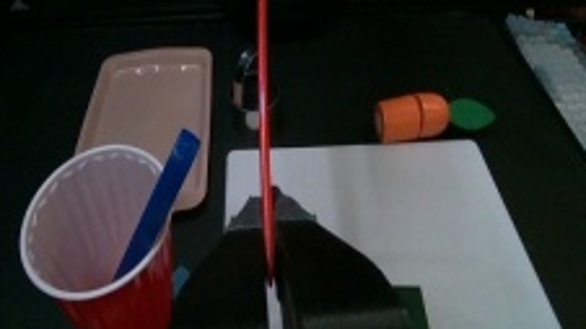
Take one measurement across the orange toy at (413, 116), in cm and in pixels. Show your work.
Physical size ≈ 7.2 cm
Edges: (377, 122), (449, 112)
Apparent size = √((449 - 377)² + (122 - 112)²) = 73 px
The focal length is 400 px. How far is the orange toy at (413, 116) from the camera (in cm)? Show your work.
Depth = focal length × physical size / apparent size = 400 × 7.2 / 73 = 39.5 cm
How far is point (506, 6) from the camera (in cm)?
55.6
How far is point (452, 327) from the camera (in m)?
0.285
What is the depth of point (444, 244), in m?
0.325
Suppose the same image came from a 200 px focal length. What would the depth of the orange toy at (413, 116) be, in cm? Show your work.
Depth = focal length × physical size / apparent size = 200 × 7.2 / 73 = 19.7 cm
